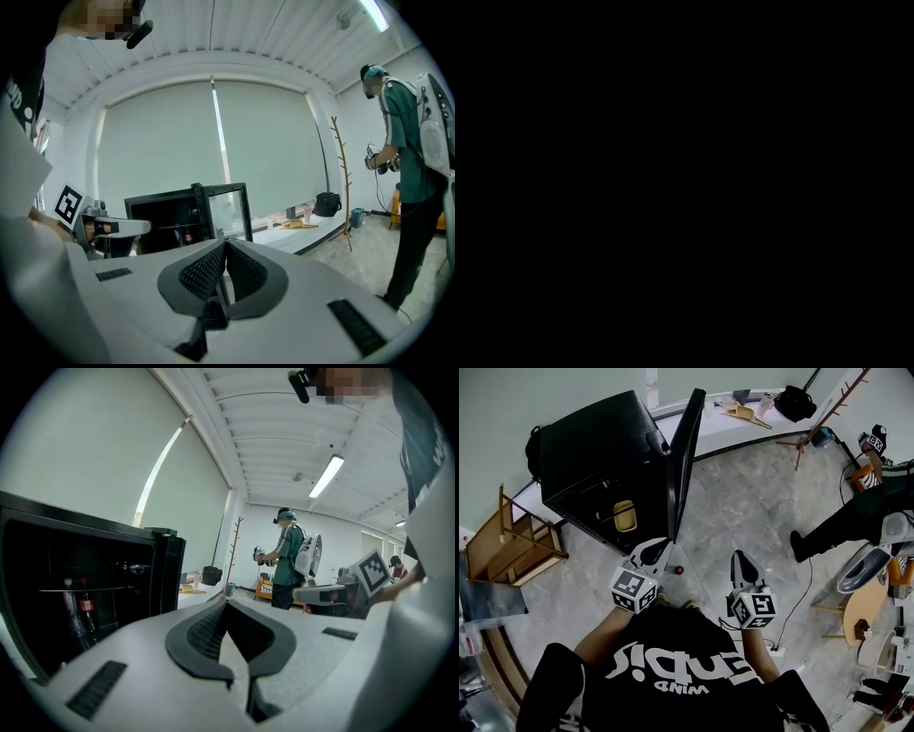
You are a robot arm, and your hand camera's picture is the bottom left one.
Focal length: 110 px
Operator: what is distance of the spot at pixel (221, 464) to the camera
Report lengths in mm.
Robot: I'd estimate 1668 mm.
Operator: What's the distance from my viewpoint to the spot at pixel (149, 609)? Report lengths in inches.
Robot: Roughly 9.3 in from the viewpoint.
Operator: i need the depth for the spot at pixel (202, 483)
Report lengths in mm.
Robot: I'd say 1460 mm.
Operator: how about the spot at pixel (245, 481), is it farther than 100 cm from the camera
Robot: yes
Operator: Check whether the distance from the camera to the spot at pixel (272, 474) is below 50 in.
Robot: no
